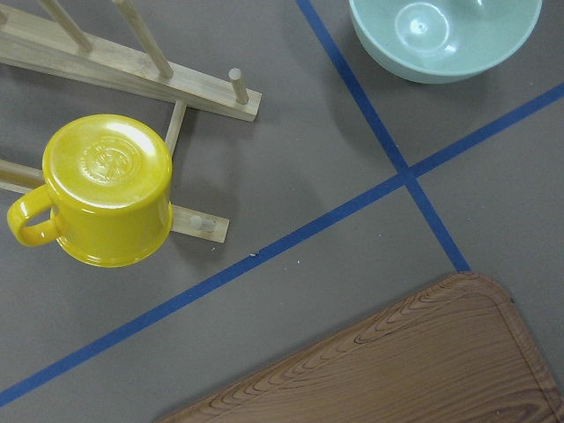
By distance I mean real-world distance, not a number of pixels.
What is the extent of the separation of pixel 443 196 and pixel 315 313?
0.441ft

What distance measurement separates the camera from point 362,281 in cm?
31.3

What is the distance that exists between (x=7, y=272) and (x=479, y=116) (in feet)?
1.29

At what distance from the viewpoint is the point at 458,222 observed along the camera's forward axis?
0.32m

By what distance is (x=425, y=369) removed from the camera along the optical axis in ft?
0.95

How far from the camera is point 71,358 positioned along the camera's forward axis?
311 millimetres

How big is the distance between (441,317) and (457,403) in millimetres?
59

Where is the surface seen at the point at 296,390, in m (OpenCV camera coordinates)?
(0.010, 0.127, 0.291)

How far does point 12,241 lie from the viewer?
0.32 m

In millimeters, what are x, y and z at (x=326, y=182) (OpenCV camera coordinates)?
(35, -24, 322)

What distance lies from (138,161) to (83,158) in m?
0.03

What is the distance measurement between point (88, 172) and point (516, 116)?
31.4cm

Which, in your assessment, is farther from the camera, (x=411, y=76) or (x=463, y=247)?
(x=463, y=247)

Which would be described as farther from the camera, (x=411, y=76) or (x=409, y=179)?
(x=409, y=179)

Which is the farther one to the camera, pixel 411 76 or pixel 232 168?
pixel 232 168

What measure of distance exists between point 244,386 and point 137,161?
178 mm

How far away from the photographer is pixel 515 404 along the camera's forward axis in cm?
28.6

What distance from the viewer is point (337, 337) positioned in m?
0.30

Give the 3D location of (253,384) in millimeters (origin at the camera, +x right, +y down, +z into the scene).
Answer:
(-21, 124, 296)

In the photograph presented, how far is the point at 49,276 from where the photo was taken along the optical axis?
1.045ft

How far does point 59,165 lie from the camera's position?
212 millimetres
